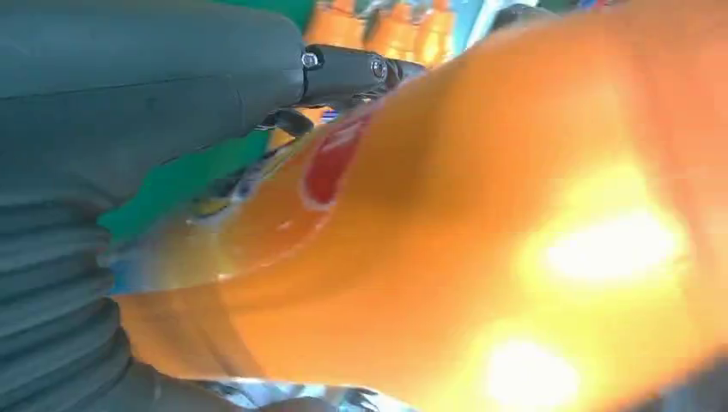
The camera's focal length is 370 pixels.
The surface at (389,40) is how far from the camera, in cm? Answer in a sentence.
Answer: The distance from the camera to the surface at (389,40) is 39.9 centimeters.
